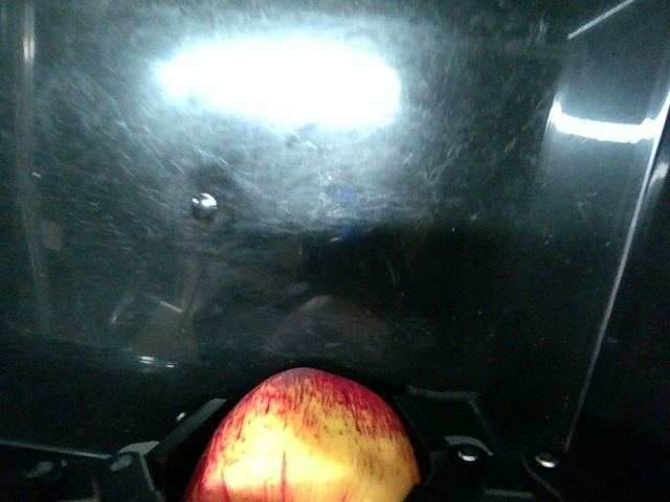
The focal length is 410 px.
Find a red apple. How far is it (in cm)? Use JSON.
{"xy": [305, 449], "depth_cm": 10.6}
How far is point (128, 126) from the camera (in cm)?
13.8
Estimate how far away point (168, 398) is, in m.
0.161
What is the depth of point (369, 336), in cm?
15.0
